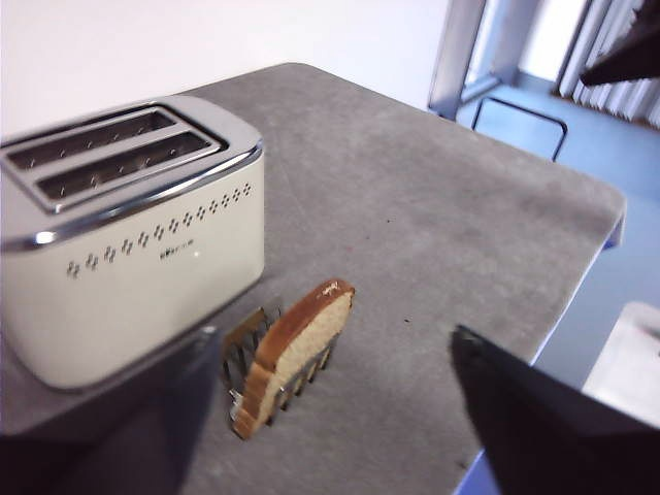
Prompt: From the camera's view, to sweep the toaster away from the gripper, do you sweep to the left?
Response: yes

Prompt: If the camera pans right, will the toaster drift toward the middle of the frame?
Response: no

